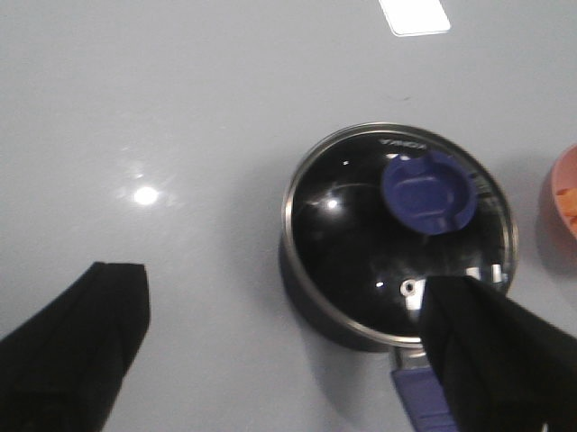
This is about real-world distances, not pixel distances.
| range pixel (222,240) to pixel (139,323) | 29 cm |
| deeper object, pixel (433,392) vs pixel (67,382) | pixel (433,392) |
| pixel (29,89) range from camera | 44 cm |
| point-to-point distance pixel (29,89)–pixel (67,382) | 46 cm |
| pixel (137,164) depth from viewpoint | 42 cm |
